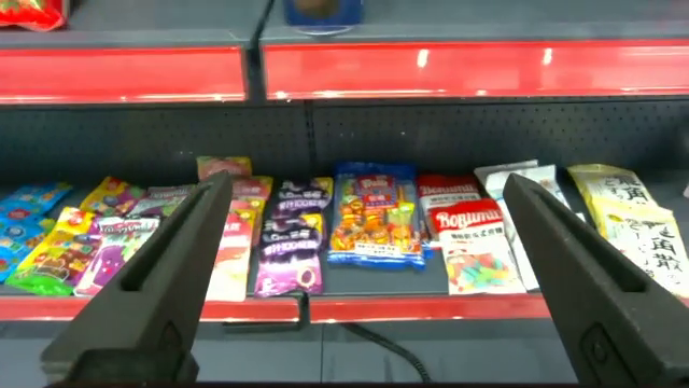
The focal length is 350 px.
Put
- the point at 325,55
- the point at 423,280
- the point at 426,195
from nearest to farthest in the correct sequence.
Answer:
the point at 325,55
the point at 423,280
the point at 426,195

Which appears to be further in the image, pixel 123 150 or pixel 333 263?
pixel 123 150

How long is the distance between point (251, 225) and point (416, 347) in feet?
1.81

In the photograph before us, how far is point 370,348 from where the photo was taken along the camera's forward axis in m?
0.90

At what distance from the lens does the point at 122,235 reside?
0.63 metres

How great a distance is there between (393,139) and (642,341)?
651mm

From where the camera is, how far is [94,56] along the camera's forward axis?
10.74 inches

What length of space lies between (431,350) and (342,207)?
1.613ft

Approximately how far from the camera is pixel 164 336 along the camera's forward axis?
0.08 meters

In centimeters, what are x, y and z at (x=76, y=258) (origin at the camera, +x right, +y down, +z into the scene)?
(-46.6, 9.8, 61.7)

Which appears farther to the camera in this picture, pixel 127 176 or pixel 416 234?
pixel 127 176

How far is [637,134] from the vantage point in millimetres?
702

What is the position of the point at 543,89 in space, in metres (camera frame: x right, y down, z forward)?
(0.154, -0.087, 0.273)

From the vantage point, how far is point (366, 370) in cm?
86.9

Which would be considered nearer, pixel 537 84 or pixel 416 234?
pixel 537 84

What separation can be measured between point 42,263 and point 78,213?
10.6cm

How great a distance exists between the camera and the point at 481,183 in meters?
0.71

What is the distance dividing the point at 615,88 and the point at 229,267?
1.808ft

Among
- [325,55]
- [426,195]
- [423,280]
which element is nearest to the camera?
[325,55]

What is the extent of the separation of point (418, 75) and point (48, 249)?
2.296ft

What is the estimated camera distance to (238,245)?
60.9 centimetres

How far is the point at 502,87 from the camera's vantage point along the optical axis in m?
0.27

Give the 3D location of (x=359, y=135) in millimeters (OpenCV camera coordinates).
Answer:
(29, -130, 693)
